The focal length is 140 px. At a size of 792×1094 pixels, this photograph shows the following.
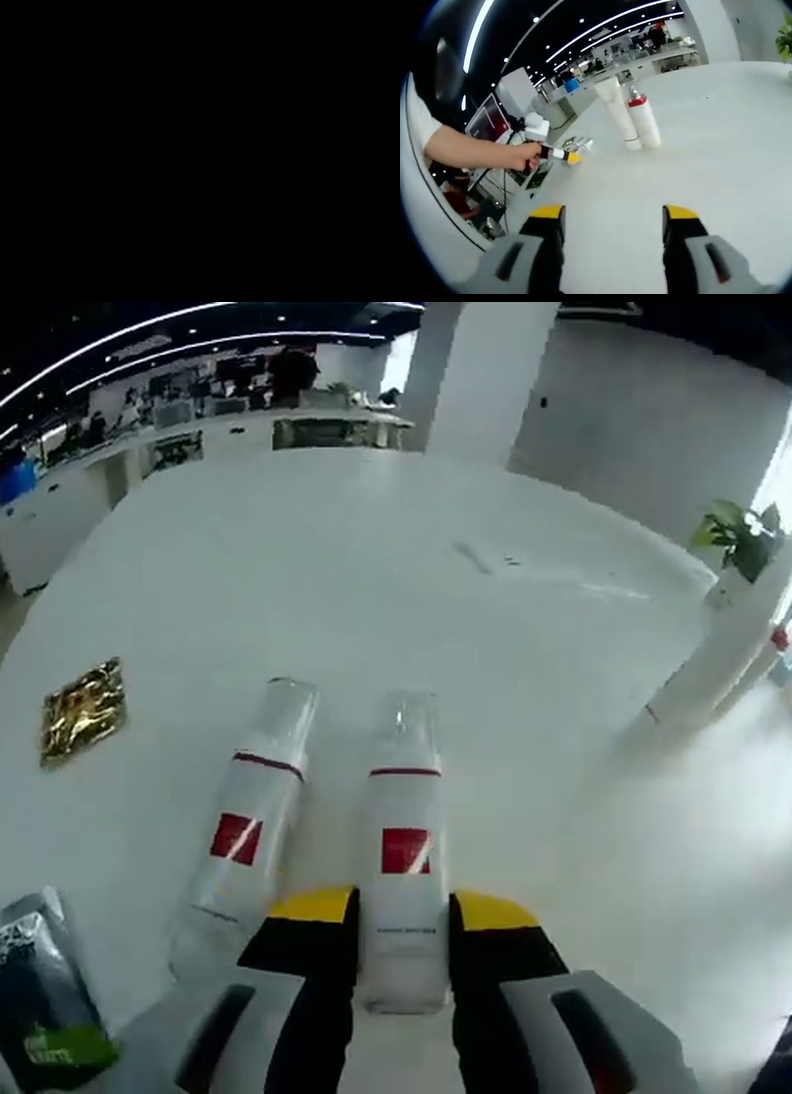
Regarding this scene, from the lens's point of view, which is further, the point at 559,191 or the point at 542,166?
the point at 542,166

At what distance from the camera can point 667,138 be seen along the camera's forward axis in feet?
1.051

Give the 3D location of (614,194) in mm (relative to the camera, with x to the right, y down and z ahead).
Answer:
(36, 98, 276)

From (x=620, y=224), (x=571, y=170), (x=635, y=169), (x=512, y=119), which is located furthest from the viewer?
(x=512, y=119)

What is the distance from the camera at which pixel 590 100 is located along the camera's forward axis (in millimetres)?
2891

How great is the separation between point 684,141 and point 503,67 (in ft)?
16.420

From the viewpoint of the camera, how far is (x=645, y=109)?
0.261 metres

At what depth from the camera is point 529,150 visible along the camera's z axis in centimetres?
32.4

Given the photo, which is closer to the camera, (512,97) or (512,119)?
(512,97)

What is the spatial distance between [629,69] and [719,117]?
2.140 meters

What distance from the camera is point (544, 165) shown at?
22.28 inches

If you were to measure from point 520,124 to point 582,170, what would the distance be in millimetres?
5024

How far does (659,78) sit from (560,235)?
3.154ft

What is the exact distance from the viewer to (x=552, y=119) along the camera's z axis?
3.928 metres

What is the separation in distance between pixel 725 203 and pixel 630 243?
16.4 cm

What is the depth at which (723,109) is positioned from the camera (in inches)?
10.66

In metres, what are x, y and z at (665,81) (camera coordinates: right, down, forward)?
(0.385, -0.377, 0.665)

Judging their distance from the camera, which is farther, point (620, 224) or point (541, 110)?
point (541, 110)

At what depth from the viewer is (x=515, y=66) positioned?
3.821m

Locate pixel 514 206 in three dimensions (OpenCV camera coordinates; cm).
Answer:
(-32.0, 22.7, 43.9)

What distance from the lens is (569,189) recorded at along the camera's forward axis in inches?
14.25

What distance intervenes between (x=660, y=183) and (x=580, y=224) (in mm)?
179

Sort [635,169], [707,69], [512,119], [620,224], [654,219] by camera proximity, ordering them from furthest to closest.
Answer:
[512,119]
[707,69]
[635,169]
[620,224]
[654,219]
